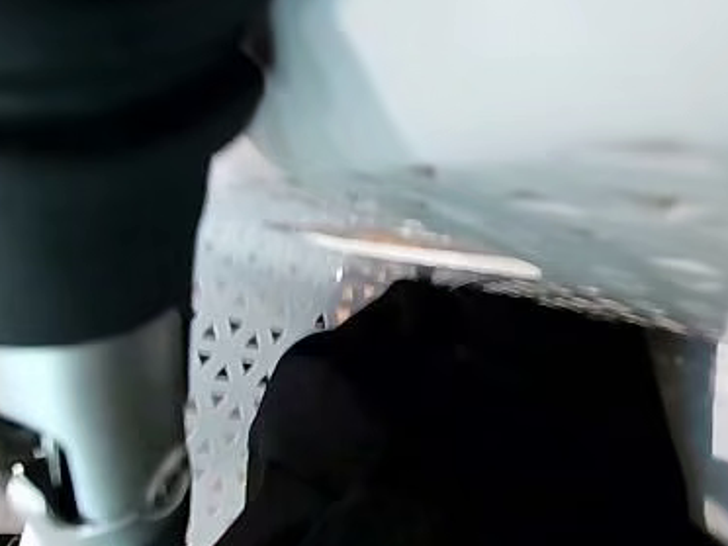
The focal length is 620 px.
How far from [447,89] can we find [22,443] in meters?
0.070

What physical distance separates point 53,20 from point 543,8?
0.123ft

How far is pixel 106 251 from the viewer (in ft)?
0.217

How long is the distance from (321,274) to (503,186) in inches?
7.28

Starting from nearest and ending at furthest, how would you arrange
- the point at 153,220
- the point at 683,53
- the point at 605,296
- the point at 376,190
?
the point at 683,53 < the point at 153,220 < the point at 376,190 < the point at 605,296

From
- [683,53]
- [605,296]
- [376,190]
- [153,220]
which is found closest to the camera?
[683,53]

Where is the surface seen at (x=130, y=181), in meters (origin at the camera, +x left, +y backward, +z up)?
(0.023, -0.062, 0.009)

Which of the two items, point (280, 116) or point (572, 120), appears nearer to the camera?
point (572, 120)

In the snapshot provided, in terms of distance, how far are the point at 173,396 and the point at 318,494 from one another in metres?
0.071

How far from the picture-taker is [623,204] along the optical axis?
0.224ft

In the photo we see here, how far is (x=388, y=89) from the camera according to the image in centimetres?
6.5

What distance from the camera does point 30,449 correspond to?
0.083 metres

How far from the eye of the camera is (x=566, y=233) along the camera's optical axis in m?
0.089

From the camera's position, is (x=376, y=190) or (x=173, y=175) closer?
(x=173, y=175)

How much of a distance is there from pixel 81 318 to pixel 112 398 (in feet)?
0.047

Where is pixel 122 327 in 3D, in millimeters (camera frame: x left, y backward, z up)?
(29, -75, -6)

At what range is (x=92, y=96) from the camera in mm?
54

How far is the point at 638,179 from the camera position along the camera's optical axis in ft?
0.199

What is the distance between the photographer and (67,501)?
89 mm

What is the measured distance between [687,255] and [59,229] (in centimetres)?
7.7

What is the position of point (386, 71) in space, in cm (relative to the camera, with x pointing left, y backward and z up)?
(-0.2, -6.3, 2.1)

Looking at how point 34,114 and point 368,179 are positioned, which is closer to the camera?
point 34,114

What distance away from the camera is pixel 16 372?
0.246 ft
